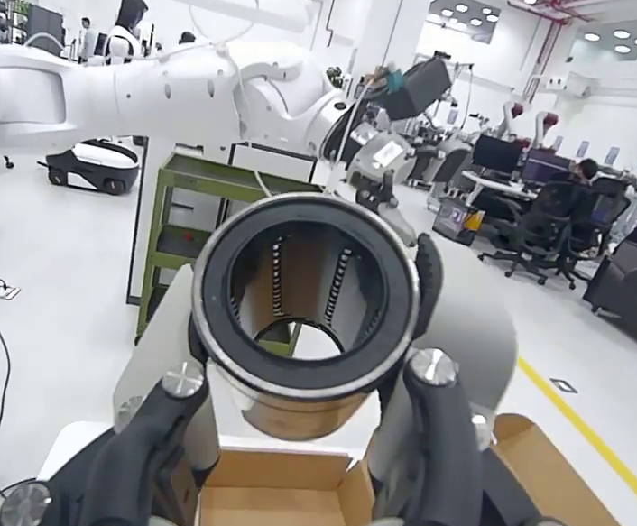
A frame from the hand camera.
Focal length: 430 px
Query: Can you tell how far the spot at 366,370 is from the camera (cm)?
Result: It's roughly 8.9 centimeters from the lens.
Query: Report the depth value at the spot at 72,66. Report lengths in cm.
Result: Roughly 46.6 centimeters from the viewpoint.
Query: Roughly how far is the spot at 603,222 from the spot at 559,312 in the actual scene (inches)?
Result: approx 42.2 inches
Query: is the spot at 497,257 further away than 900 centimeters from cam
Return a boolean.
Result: False
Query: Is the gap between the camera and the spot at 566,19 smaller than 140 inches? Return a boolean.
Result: False
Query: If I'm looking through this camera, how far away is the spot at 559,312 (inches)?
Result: I'd estimate 129.6 inches.
